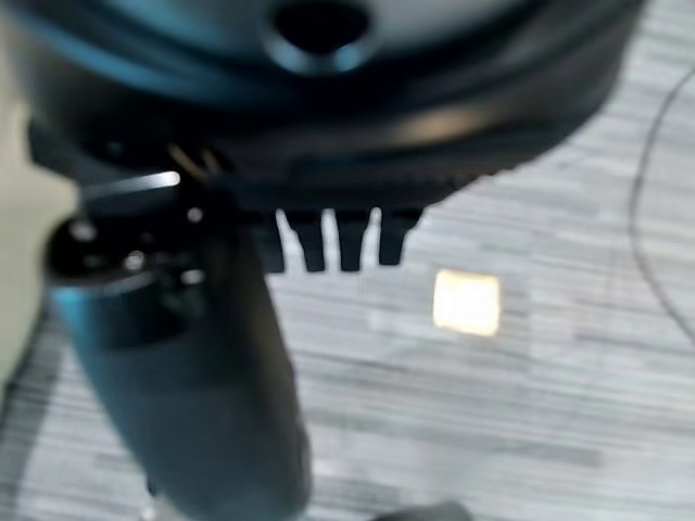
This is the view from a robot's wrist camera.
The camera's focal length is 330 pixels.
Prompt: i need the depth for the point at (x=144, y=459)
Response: Somewhere near 7.2 centimeters.

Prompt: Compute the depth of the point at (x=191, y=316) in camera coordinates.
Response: The camera is 5.8 centimeters from the point at (x=191, y=316).

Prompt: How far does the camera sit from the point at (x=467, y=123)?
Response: It's roughly 4.9 centimeters from the lens.

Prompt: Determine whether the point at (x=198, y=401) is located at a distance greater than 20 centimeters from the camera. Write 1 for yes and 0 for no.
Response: 0

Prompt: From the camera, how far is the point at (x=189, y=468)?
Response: 7.5 centimeters, roughly.

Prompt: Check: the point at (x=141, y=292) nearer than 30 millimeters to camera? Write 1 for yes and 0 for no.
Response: 0

